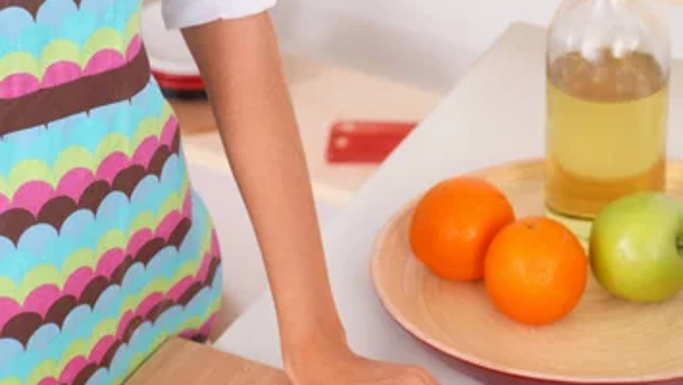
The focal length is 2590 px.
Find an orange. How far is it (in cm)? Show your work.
Location: (458, 228)
Edge pixels: (431, 270), (487, 181)
Size in pixels = √((487 − 431)² + (270 − 181)²) = 105 px
Physical size ≈ 8.2 cm
Distance = focal length × physical size / size in pixels = 2590 × 8.2 / 105 = 202.3 cm
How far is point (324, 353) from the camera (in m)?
1.935
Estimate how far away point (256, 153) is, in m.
2.048
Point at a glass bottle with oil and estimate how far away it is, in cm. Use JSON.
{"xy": [607, 74], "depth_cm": 206.0}
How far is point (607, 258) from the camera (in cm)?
200.8
